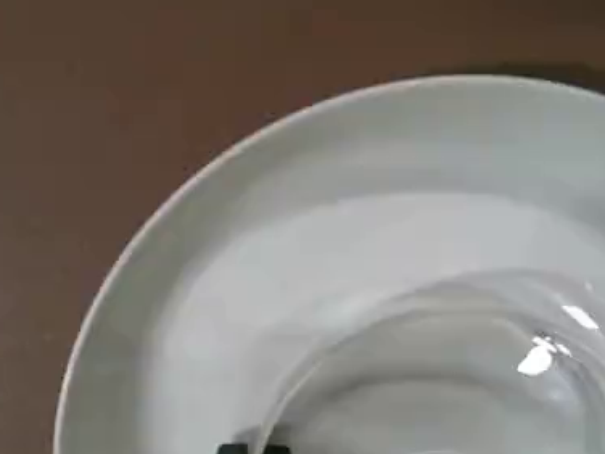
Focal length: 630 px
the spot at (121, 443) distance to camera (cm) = 15.0
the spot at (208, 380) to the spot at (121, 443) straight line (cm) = 2.6
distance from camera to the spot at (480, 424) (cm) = 15.2
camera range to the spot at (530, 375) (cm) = 15.0
